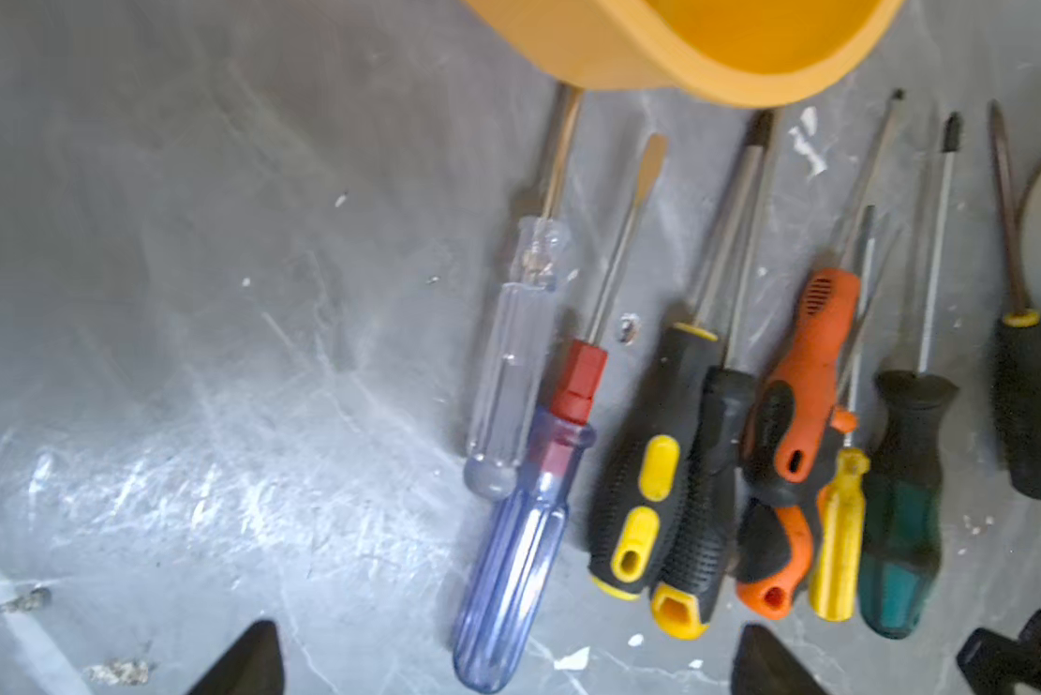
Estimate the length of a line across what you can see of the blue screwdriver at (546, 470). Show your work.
True span ~ 16.7 cm
Edges: (471, 688), (663, 137)
Span in pixels = sqrt((663 - 471)**2 + (688 - 137)**2) = 583 px
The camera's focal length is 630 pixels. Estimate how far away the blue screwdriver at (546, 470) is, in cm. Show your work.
Depth = focal length * true span / span in pixels = 630 * 16.7 / 583 = 18.0 cm
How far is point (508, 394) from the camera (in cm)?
18.0
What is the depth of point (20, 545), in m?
0.142
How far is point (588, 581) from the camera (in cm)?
22.3
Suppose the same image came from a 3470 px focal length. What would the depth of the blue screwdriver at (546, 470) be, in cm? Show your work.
Depth = focal length * true span / span in pixels = 3470 * 16.7 / 583 = 99.4 cm
